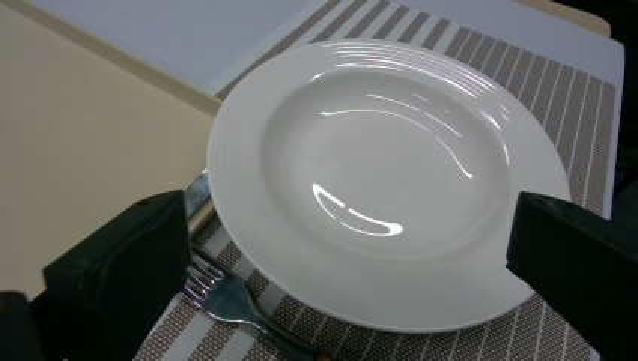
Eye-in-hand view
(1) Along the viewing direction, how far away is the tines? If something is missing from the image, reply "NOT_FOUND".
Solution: about 0.171 metres
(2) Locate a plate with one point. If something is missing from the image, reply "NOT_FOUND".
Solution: (391, 181)
